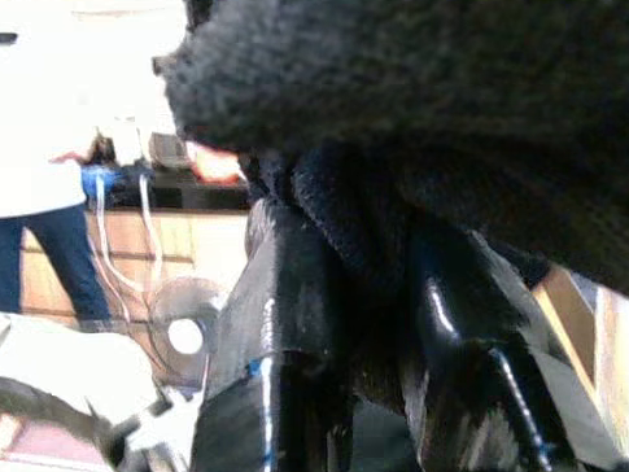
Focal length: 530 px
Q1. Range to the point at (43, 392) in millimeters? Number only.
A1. 344

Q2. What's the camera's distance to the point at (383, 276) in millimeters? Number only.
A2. 65

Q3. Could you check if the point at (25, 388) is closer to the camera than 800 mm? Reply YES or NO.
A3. YES

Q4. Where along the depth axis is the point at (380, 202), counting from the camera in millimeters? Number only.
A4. 62

